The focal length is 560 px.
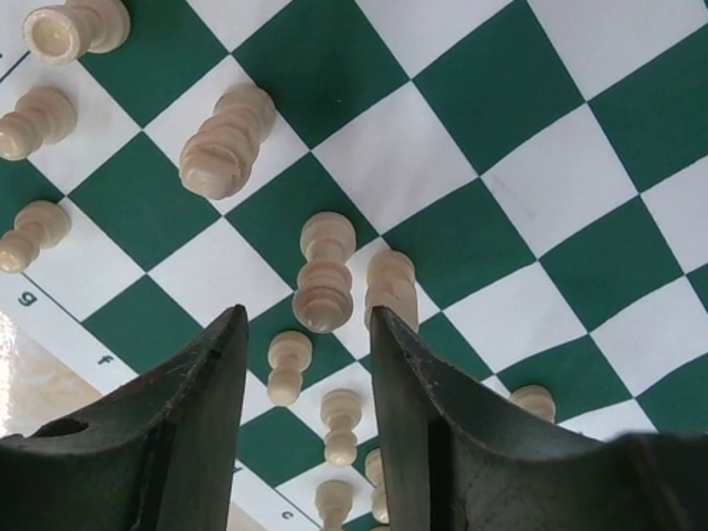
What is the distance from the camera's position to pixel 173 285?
197 mm

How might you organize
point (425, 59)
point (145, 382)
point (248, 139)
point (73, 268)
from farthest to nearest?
1. point (73, 268)
2. point (425, 59)
3. point (248, 139)
4. point (145, 382)

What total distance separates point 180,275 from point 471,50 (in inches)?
4.72

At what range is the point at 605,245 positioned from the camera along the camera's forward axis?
0.620 ft

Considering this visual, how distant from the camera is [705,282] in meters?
0.197

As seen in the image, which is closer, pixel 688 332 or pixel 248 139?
pixel 248 139

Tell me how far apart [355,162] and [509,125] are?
48mm

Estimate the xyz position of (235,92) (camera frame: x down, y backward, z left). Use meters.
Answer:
(-0.050, -0.159, 0.034)

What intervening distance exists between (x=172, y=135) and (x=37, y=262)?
72mm

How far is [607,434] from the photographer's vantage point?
232 millimetres

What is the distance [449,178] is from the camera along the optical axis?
0.176m

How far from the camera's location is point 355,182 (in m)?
0.177

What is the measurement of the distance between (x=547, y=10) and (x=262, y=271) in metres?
0.118

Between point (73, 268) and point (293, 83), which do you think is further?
point (73, 268)

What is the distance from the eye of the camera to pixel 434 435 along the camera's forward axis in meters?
0.074

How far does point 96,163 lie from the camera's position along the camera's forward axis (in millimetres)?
174

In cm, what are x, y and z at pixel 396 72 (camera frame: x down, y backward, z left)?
(-5.6, -16.0, -1.2)

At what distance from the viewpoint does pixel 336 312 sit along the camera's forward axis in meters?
0.146

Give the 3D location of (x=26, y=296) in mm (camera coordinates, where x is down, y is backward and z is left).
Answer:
(12, -199, 121)

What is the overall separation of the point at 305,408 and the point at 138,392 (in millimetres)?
145

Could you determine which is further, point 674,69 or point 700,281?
point 700,281

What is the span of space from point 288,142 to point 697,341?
16.3 cm

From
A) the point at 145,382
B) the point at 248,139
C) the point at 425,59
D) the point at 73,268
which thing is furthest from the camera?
the point at 73,268
